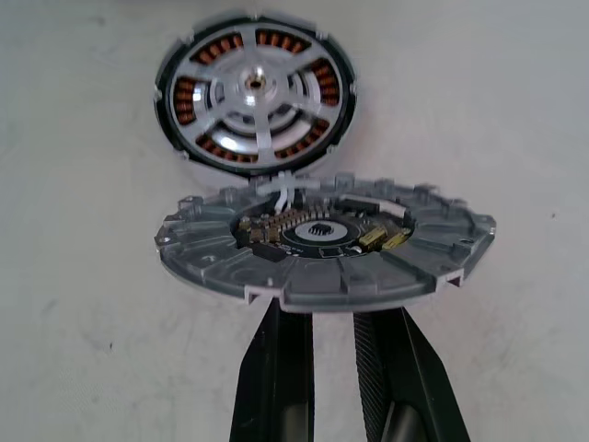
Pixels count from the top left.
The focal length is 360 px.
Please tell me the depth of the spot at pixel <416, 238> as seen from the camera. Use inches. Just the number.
3.5
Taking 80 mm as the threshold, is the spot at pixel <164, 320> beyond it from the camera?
Yes.
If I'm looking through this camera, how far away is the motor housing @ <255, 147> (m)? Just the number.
0.164
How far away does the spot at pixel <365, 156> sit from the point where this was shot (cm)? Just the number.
18.9
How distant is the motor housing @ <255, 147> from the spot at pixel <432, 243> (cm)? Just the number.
10.0
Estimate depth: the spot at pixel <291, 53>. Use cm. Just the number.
17.2
